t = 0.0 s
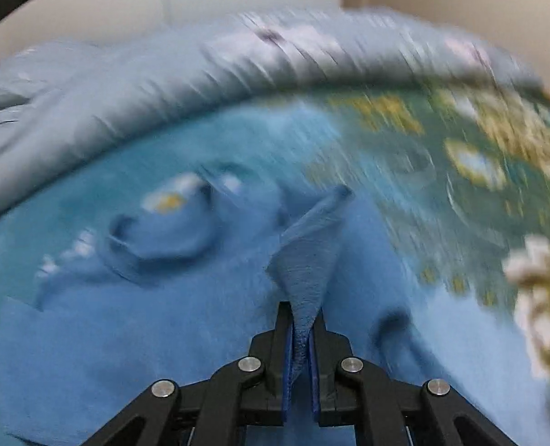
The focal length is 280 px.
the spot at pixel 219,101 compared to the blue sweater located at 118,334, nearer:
the blue sweater located at 118,334
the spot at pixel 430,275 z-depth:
18 cm
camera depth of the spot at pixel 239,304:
18 cm
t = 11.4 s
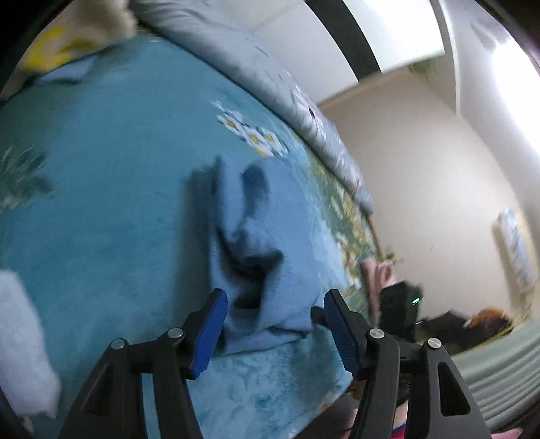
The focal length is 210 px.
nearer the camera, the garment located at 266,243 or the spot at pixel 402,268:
the garment located at 266,243
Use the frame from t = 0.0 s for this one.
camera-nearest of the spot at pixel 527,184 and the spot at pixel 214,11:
the spot at pixel 527,184
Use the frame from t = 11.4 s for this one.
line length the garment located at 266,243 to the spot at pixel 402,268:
236 cm
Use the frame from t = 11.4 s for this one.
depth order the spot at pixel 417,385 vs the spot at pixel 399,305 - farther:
the spot at pixel 399,305
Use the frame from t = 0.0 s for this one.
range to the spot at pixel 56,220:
26 cm
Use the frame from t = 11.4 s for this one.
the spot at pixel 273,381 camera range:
19 cm
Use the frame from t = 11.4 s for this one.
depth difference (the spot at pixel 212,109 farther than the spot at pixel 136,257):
17 cm
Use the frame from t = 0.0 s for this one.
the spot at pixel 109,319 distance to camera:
18 cm
